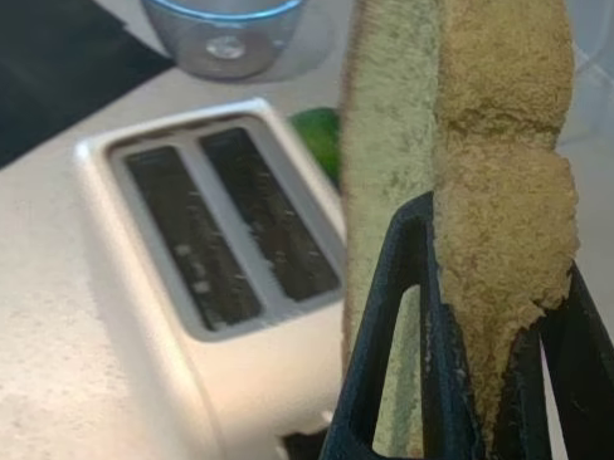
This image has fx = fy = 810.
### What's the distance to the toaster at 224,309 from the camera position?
About 39.4 cm.

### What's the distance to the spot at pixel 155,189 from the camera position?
About 44.7 cm.

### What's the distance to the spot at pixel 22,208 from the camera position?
About 64.9 cm.

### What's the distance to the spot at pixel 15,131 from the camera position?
About 70.6 cm.

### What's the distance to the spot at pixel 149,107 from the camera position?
About 74.0 cm.

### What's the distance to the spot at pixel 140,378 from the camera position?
About 45.0 cm.

